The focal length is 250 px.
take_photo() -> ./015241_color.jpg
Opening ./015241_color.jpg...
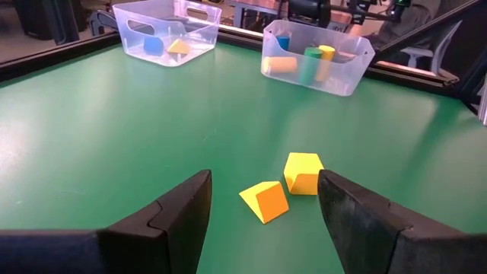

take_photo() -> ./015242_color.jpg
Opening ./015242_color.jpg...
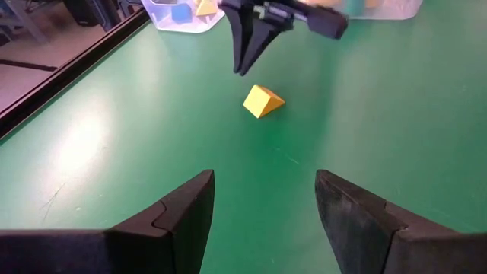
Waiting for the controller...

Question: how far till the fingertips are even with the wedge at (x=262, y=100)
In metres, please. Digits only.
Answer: 0.171

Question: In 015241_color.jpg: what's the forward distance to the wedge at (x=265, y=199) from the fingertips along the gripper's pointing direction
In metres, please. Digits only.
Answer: 0.090

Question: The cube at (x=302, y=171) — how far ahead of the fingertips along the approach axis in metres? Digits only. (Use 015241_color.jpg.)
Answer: 0.112

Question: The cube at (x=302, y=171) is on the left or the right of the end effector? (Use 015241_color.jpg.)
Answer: right

